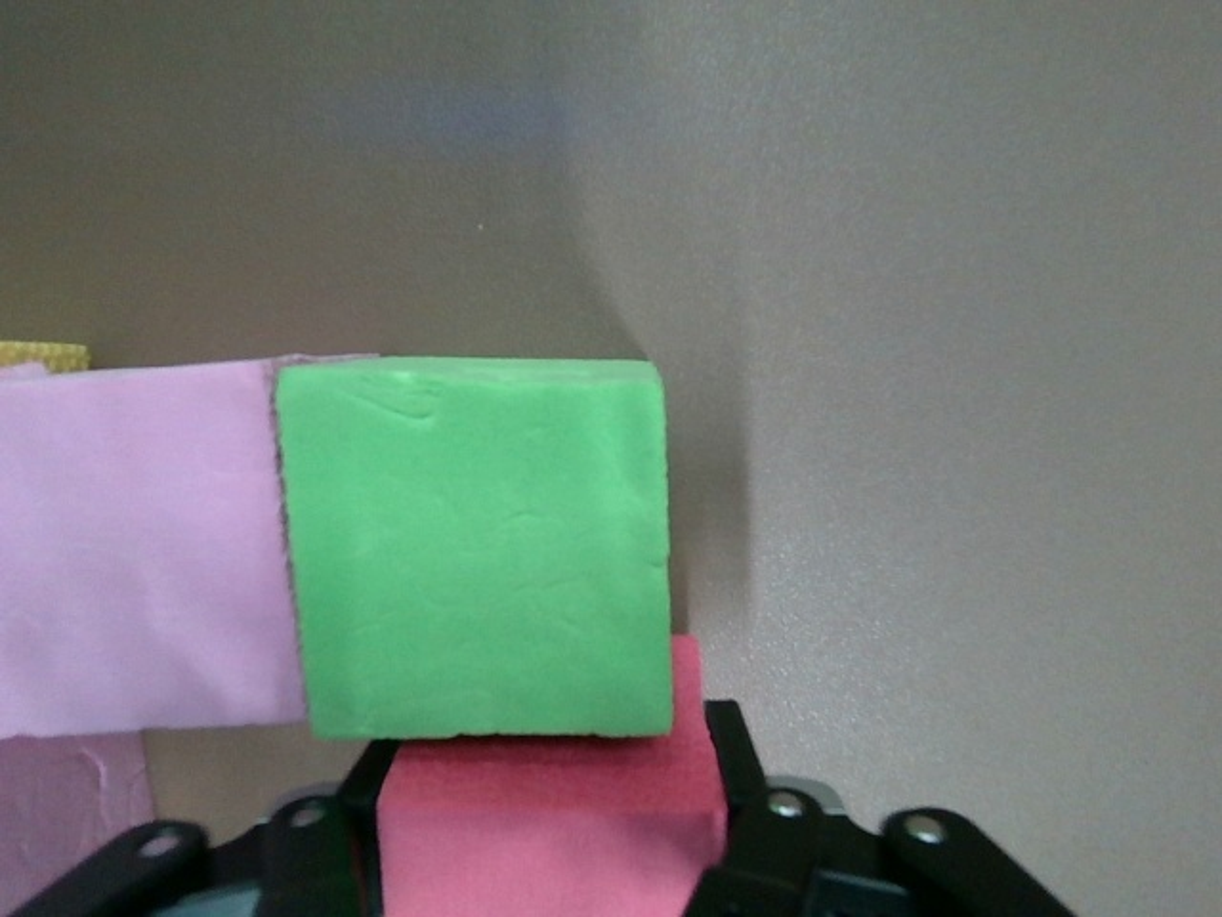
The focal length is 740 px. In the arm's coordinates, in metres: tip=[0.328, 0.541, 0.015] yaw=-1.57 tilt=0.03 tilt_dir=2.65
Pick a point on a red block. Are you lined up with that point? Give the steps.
Red block: pixel (545, 803)
Where the gripper would land: (566, 730)
Error right in the image ~ 0.000 m
Error up in the image ~ 0.010 m, after correcting for the viewing angle (in raw pixels, the point is below the landing spot)
Image right, in the arm's axes = (cos(yaw), sin(yaw)) = (cos(-1.57), sin(-1.57)) = (0.001, -1.000)
Image up, in the arm's axes = (-sin(yaw), cos(yaw)) = (1.000, 0.001)
Move = error right * image right + error up * image up = 0.000 * (0.001, -1.000) + 0.010 * (1.000, 0.001) = (0.010, 0.000) m
Target = tip + move = (0.328, 0.541) + (0.010, 0.000) = (0.338, 0.541) m
Distance to move = sqrt(0.010**2 + 0.000**2) = 0.010 m
Lined up (within 0.02 m)? 0.010 < 0.02, so yes
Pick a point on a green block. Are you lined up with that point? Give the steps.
Green block: pixel (476, 545)
Where the gripper would land: (566, 730)
Error right in the image ~ -0.010 m
Error up in the image ~ 0.053 m
Image right, in the arm's axes = (cos(yaw), sin(yaw)) = (cos(-1.57), sin(-1.57)) = (0.001, -1.000)
Image up, in the arm's axes = (-sin(yaw), cos(yaw)) = (1.000, 0.001)
Move = error right * image right + error up * image up = -0.010 * (0.001, -1.000) + 0.053 * (1.000, 0.001) = (0.053, 0.010) m
Target = tip + move = (0.328, 0.541) + (0.053, 0.010) = (0.381, 0.551) m
Distance to move = sqrt(0.053**2 + 0.010**2) = 0.054 m
Lined up (within 0.02 m)? 0.054 >= 0.02, so no
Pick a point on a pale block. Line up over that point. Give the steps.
Pale block: pixel (136, 553)
Where the gripper would land: (566, 730)
Error right in the image ~ -0.063 m
Error up in the image ~ 0.053 m
Image right, in the arm's axes = (cos(yaw), sin(yaw)) = (cos(-1.57), sin(-1.57)) = (0.001, -1.000)
Image up, in the arm's axes = (-sin(yaw), cos(yaw)) = (1.000, 0.001)
Move = error right * image right + error up * image up = -0.063 * (0.001, -1.000) + 0.053 * (1.000, 0.001) = (0.053, 0.063) m
Target = tip + move = (0.328, 0.541) + (0.053, 0.063) = (0.381, 0.604) m
Distance to move = sqrt(0.053**2 + 0.063**2) = 0.082 m
Lined up before moving (within 0.02 m)? 0.082 >= 0.02, so no
